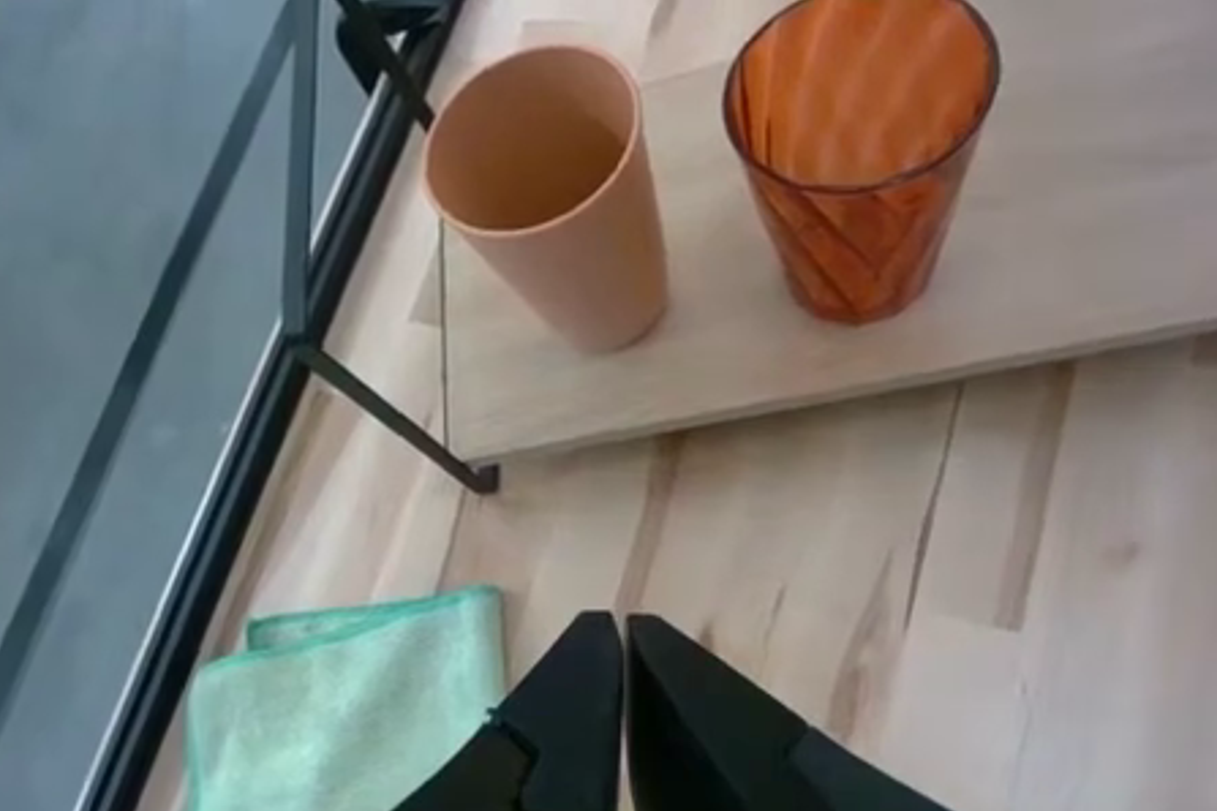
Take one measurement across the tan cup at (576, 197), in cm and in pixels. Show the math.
Actual size: about 7.9 cm
Edge pixels: (446, 220), (653, 185)
Apparent size = sqrt((653 - 446)^2 + (220 - 185)^2) = 210 px
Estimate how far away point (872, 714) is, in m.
0.382
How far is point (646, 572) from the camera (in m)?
0.434
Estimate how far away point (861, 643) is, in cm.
39.2
